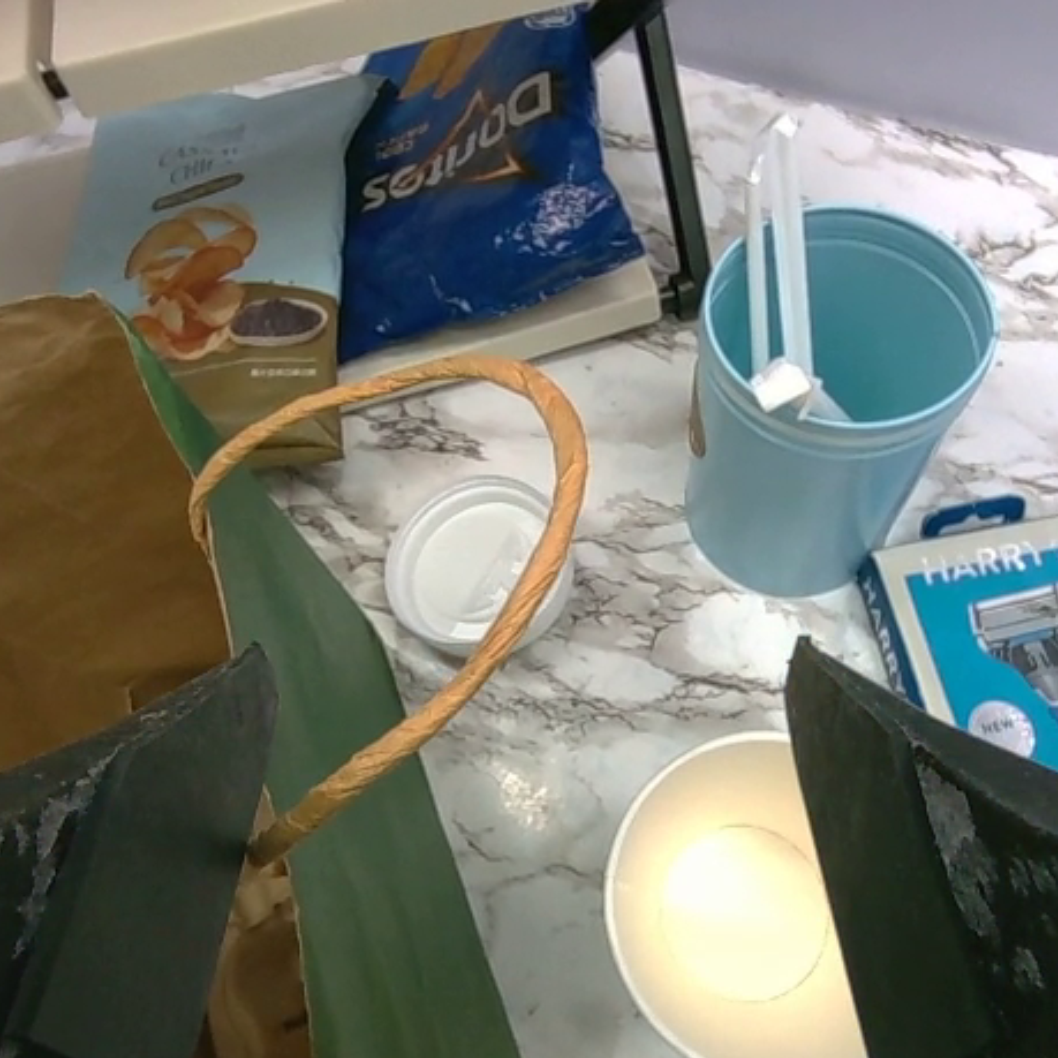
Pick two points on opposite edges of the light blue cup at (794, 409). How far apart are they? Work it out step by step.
Real size ~ 17.7 cm
Opposite edges: (705, 554), (912, 221)
Size in the image = sqrt((912 - 705)**2 + (554 - 221)**2) = 392 px
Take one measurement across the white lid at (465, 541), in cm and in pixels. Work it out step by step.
Real size ~ 9.2 cm
Opposite edges: (413, 633), (502, 477)
Size in the image = sqrt((502 - 413)**2 + (633 - 477)**2) = 180 px
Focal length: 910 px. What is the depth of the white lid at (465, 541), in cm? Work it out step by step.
Distance from the camera = focal length * real size / size in the image = 910 * 9.2 / 180 = 46.5 cm
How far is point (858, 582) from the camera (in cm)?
44.7
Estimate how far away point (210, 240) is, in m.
0.495
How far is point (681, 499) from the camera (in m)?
0.481
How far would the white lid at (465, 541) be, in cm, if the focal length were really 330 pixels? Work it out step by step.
Distance from the camera = focal length * real size / size in the image = 330 * 9.2 / 180 = 16.9 cm
